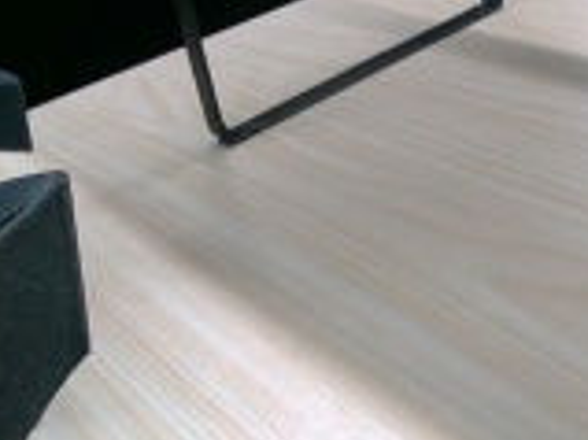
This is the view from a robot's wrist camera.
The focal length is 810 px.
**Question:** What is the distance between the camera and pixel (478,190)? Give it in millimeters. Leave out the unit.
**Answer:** 306

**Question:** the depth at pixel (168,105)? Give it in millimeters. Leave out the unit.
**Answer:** 420

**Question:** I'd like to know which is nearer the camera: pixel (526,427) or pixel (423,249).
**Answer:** pixel (526,427)

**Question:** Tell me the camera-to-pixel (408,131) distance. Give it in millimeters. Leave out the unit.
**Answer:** 354

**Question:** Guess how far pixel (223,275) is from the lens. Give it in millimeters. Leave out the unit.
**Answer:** 292

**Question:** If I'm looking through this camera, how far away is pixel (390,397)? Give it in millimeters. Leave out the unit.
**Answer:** 231

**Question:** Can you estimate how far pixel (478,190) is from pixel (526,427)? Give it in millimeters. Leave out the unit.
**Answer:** 115

